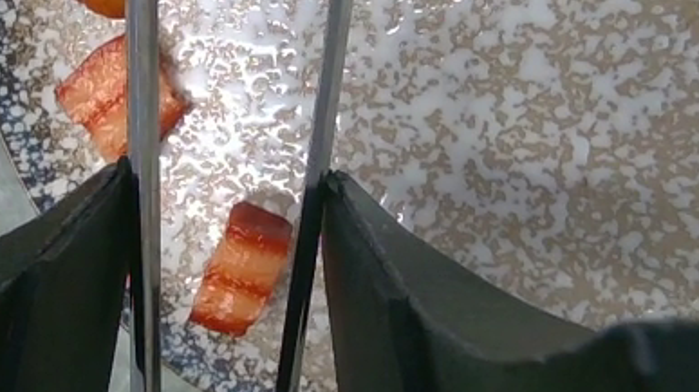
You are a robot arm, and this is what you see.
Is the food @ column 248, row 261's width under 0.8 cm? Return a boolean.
False
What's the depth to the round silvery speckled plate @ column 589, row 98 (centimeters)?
~18.3 cm
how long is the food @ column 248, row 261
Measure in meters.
~0.037 m
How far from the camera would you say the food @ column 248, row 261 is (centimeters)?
~20.0 cm
